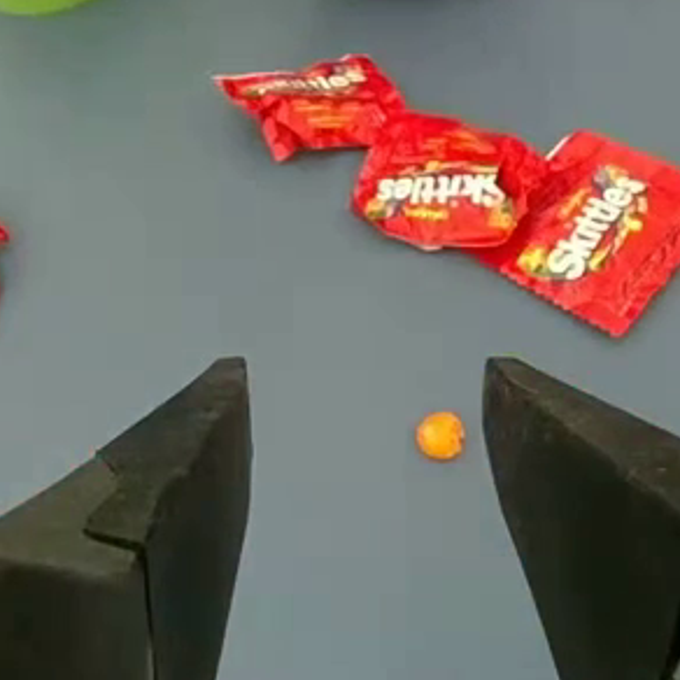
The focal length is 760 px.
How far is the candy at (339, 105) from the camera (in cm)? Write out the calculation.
True size ~ 7.1 cm
Edge pixels: (254, 118), (399, 96)
Size in pixels = sqrt((399 - 254)**2 + (118 - 96)**2) = 147 px
Distance = focal length * true size / size in pixels = 760 * 7.1 / 147 = 36.7 cm
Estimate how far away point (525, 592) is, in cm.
22.8
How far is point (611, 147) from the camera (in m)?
0.320
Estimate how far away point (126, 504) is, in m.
0.066
